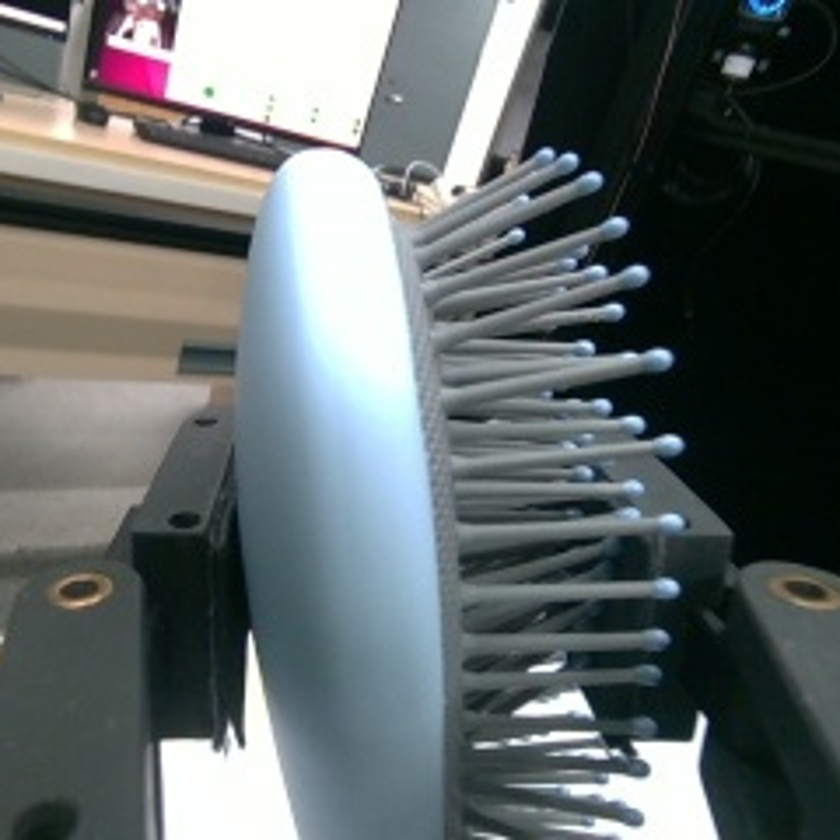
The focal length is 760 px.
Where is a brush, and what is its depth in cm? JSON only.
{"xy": [439, 516], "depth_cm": 7.0}
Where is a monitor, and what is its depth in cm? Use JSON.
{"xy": [264, 64], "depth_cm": 156.7}
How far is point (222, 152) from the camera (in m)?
1.46
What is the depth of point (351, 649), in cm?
6.7
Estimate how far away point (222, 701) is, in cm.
8.1
